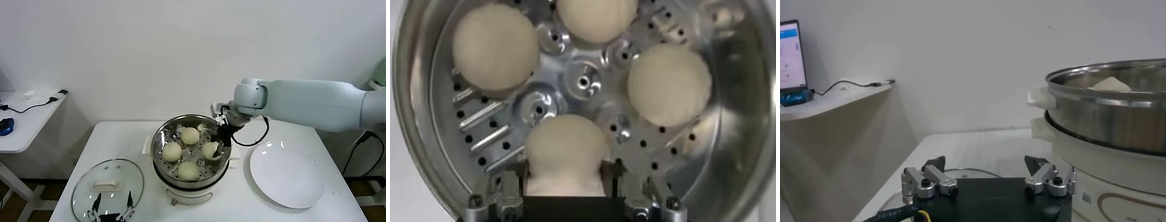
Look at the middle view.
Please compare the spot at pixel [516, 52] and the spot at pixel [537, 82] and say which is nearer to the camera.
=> the spot at pixel [516, 52]
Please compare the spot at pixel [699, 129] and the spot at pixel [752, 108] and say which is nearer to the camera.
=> the spot at pixel [752, 108]
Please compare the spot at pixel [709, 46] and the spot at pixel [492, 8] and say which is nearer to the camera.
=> the spot at pixel [492, 8]
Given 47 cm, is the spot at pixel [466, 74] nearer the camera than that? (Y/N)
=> Y
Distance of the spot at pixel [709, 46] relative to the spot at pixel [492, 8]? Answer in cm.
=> 20.5 cm
